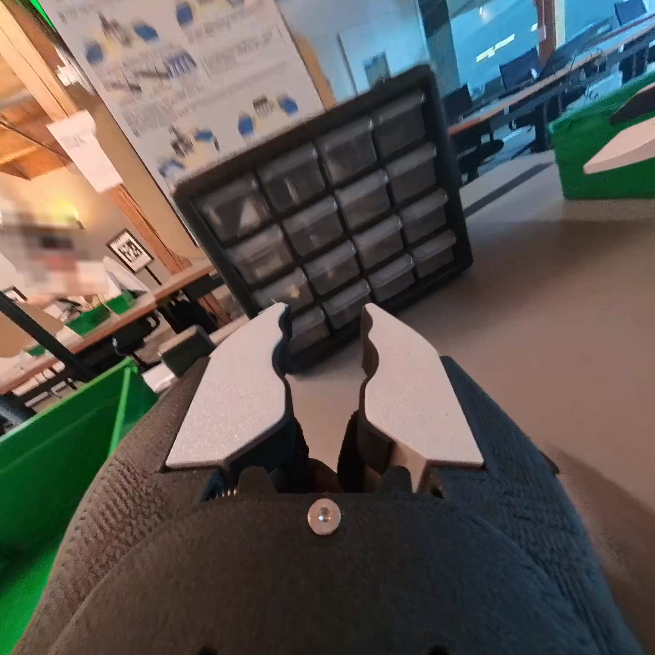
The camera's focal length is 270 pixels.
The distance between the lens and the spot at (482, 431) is 68 mm.
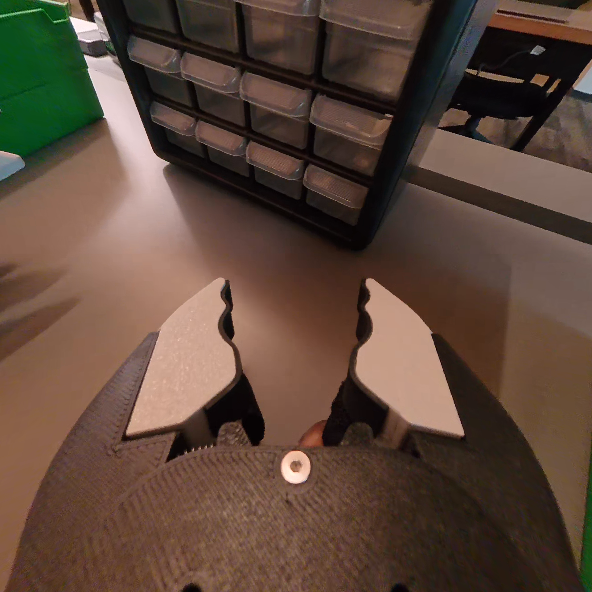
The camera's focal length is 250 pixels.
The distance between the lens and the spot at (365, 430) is 59 mm.
